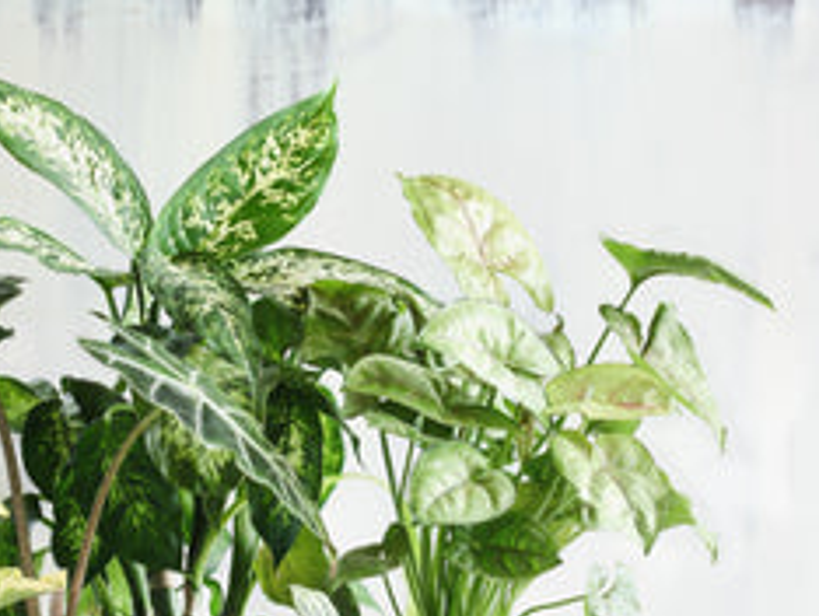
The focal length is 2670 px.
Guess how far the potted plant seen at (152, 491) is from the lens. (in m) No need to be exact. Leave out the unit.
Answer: 1.4
